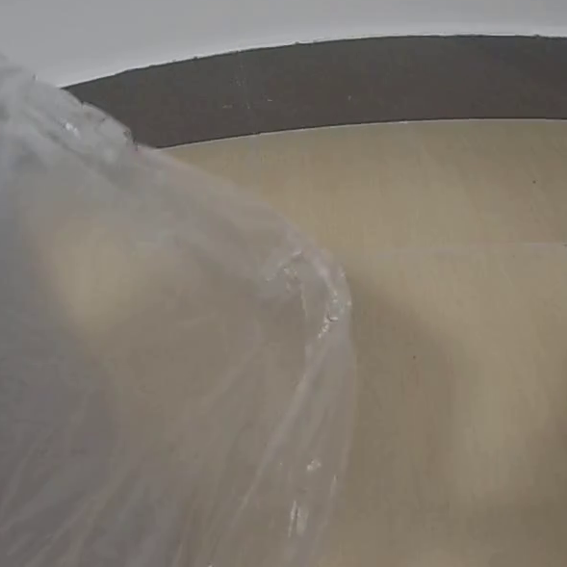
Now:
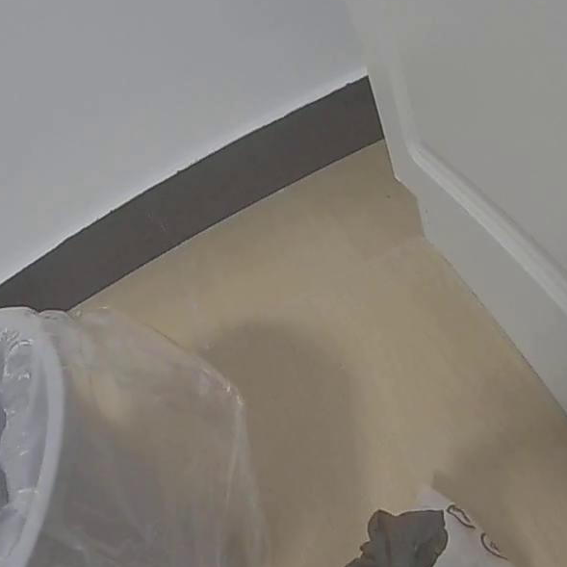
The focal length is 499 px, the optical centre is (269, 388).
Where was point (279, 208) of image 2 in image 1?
[395, 141]
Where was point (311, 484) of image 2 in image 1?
[322, 503]
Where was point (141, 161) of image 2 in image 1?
[258, 13]
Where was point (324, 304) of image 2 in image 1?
[418, 273]
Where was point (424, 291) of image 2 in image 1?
[549, 311]
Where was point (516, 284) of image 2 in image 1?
out of view
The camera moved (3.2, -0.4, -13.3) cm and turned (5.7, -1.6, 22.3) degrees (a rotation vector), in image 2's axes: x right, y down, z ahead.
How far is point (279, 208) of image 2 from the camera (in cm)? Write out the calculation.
Match in image 1: (395, 141)
Lens distortion: too large to triangulate
Depth: about 61.8 cm
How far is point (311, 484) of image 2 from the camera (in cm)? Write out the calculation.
Match in image 1: (322, 503)
Lens distortion: small
Corrected for the turn = (322, 503) rotated by (-5.7, 1.6, -22.3) degrees = (388, 523)
Disparity in x = 388 - 311 = 77 px
Pixels from centre = 388 - 269 = 119 px
Depth = (focal length * move right - pixels from centre * move ahead) / disparity = (499 * 3.2 - 119 * (-13.3)) / 77 = (1596.8 - (-1582.7)) / 77 = 3179.5 / 77 = 41.3 cm
